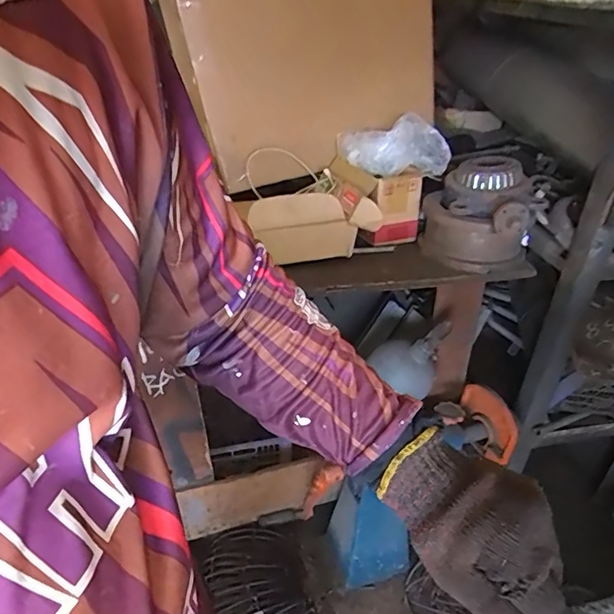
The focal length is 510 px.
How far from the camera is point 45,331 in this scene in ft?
0.584

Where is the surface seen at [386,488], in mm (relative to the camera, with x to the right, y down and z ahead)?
(57, 130, 347)

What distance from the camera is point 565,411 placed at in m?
1.192

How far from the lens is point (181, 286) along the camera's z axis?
30.7 centimetres

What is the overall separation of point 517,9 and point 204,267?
3.866ft

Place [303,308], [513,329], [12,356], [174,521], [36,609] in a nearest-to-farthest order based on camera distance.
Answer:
[12,356] → [36,609] → [174,521] → [303,308] → [513,329]

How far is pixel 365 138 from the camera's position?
1.155 m

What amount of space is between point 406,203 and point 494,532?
0.904 m

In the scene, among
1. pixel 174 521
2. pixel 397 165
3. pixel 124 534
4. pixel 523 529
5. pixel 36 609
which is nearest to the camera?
pixel 36 609

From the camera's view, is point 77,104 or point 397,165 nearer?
point 77,104

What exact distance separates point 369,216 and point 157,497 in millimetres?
826

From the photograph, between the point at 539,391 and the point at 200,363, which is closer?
the point at 200,363

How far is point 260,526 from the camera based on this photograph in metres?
1.258

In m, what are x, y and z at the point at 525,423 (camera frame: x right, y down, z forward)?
(0.533, 0.288, 1.195)

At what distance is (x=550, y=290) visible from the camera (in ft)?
4.169

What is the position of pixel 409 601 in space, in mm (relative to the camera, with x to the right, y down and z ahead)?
(254, 728, 1162)

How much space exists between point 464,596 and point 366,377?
0.533 ft

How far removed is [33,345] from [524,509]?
29.5cm

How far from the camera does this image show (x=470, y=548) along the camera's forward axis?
30.1cm

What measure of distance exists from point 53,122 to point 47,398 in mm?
93

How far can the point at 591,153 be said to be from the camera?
110.0cm

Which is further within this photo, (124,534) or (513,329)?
(513,329)

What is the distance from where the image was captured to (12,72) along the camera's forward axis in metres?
0.169
